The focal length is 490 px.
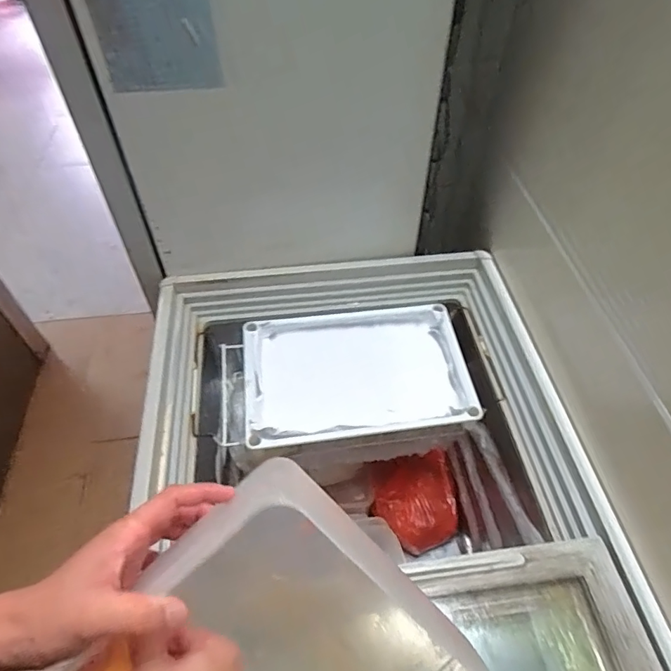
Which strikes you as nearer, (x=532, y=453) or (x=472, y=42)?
(x=532, y=453)

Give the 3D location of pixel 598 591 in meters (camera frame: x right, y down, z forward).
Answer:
(0.309, 0.301, 0.542)

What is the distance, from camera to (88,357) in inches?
76.72

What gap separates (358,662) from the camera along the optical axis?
47.1 cm

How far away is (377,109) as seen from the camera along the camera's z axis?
2.598ft

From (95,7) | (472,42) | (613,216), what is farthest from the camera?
(472,42)

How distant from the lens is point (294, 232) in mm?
900

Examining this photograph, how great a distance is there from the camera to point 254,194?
0.849 meters

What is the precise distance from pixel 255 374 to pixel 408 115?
19.11 inches

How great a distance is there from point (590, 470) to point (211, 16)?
2.765ft

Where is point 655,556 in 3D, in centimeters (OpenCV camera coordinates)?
(43.8, 30.2, 63.4)

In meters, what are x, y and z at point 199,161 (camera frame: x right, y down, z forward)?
(-0.207, -0.263, 0.789)

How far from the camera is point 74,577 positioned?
323 mm

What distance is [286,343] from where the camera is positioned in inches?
35.97

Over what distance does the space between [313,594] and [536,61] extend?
111.4 centimetres

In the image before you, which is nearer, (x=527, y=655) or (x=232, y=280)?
(x=527, y=655)

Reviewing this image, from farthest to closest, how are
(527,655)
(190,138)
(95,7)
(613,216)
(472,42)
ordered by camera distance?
(472,42), (613,216), (190,138), (95,7), (527,655)

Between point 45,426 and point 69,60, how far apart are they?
143.9 centimetres

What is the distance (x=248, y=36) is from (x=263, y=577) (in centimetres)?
66.7

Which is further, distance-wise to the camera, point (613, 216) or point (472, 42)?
point (472, 42)

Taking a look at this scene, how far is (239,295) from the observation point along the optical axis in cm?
92.0

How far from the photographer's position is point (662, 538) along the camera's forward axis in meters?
0.635

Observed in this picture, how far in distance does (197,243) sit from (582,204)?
2.232 feet
